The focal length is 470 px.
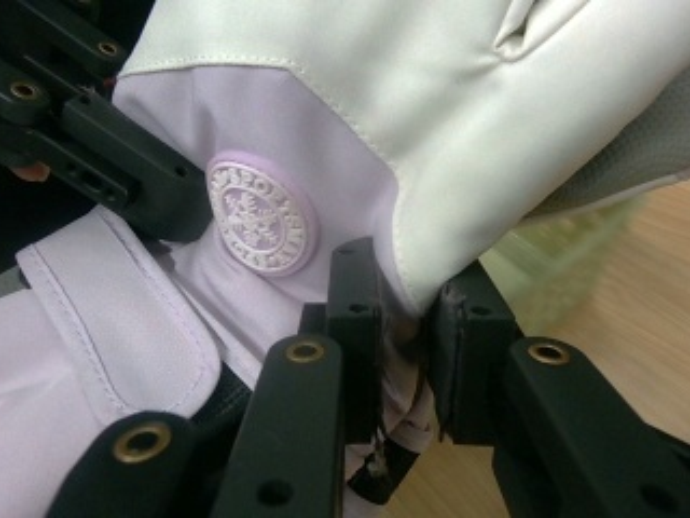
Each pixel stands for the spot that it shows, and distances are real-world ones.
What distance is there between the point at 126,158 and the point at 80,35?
0.06m

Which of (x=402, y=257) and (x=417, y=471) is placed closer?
(x=402, y=257)

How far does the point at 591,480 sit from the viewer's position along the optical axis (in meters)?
0.05

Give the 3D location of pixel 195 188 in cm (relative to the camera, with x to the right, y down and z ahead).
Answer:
(-3.3, -1.5, 10.2)

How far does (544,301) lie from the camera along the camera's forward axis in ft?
0.77

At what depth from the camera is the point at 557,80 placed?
0.07 m

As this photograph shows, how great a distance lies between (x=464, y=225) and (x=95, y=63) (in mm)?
119

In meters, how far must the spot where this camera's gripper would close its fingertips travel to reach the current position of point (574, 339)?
0.20

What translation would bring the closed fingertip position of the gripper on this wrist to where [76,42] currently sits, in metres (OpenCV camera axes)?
(-0.087, -0.068, 0.022)

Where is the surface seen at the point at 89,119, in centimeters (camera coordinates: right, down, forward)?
(-6.1, -3.3, 11.2)

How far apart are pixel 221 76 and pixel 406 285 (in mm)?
55

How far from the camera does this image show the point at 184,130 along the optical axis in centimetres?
10.2

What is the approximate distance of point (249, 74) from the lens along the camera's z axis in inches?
3.55

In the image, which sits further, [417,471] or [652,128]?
[417,471]

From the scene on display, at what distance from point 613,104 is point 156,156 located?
0.09m

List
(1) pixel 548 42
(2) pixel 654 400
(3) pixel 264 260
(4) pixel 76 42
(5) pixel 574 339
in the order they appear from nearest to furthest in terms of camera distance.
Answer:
(1) pixel 548 42 → (3) pixel 264 260 → (4) pixel 76 42 → (2) pixel 654 400 → (5) pixel 574 339

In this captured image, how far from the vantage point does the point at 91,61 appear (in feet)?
0.45

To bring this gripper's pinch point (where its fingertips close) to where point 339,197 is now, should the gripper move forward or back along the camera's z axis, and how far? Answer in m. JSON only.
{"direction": "back", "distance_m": 0.020}

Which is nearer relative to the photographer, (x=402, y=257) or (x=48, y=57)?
(x=402, y=257)

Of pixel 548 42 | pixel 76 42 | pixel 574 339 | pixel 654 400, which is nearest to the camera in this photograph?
pixel 548 42

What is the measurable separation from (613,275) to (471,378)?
0.848ft

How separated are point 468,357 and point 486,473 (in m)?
0.20

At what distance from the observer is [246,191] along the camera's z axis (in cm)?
9.5

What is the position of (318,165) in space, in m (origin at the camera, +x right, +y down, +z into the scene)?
(-0.005, -0.018, 0.090)

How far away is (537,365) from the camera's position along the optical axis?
67 millimetres

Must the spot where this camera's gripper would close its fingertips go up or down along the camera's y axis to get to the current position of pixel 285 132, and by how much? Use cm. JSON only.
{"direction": "up", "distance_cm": 3.1}

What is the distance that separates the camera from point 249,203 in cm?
9.6
